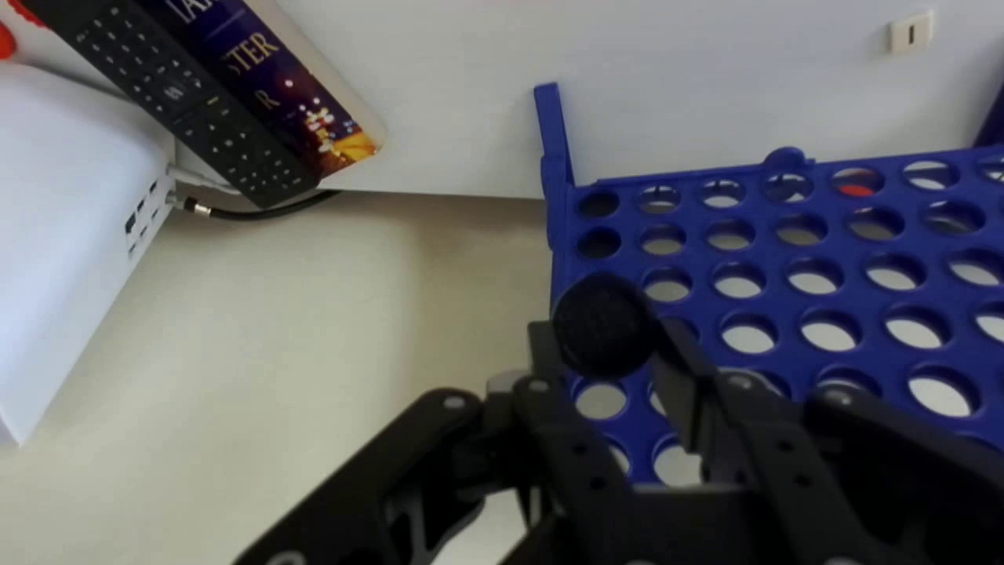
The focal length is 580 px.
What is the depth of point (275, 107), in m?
0.347
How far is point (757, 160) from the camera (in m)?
0.383
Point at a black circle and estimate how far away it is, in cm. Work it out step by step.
Location: (603, 324)
Opposite edges: (576, 284), (631, 373)
Size in pixels = √((631 − 576)² + (373 − 284)²) = 105 px
Actual size ≈ 3.1 cm
Distance from the camera = focal length × actual size / size in pixels = 580 × 3.1 / 105 = 17.1 cm
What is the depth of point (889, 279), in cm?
26.7
